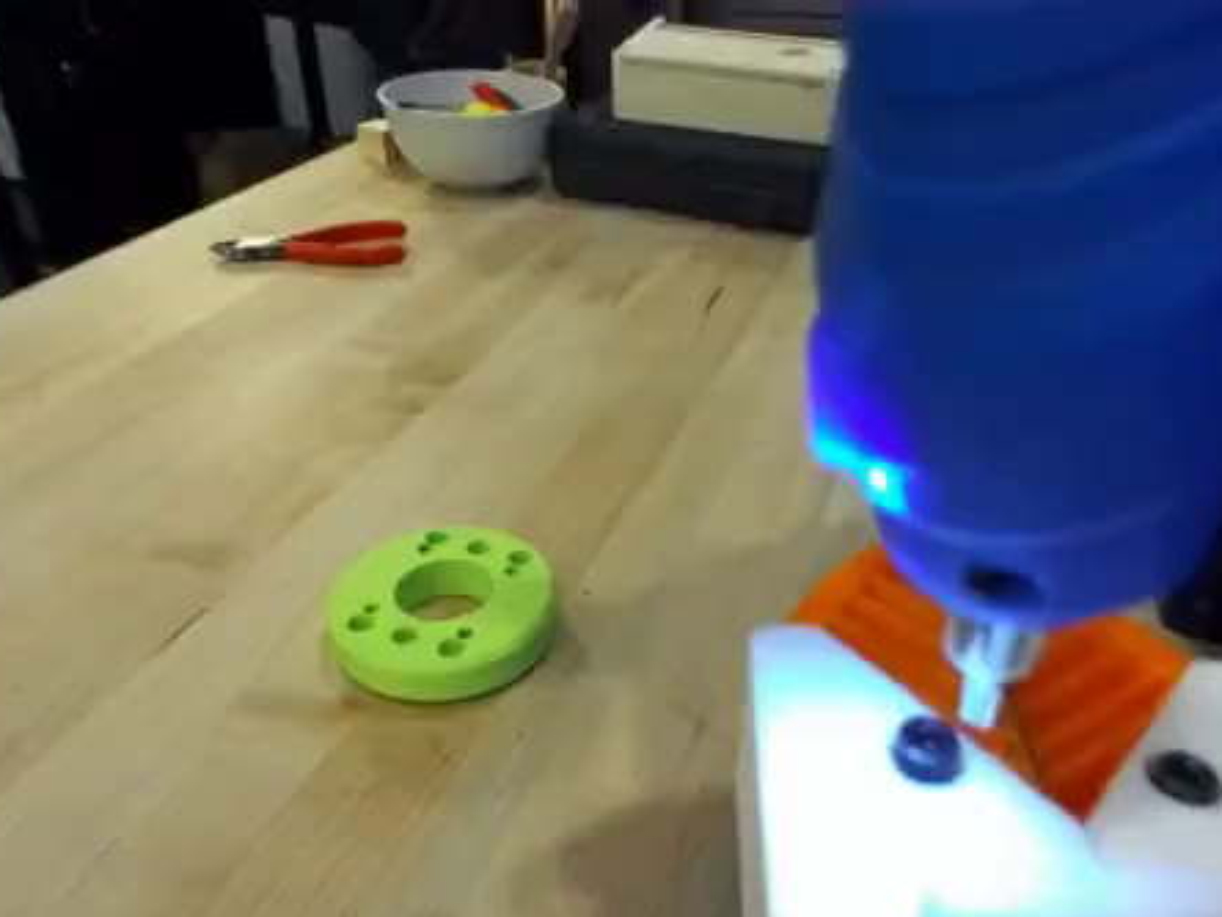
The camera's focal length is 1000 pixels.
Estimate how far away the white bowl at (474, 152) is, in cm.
79.2
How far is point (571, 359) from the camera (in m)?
0.61
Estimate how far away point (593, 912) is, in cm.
30.8
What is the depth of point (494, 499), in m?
0.48
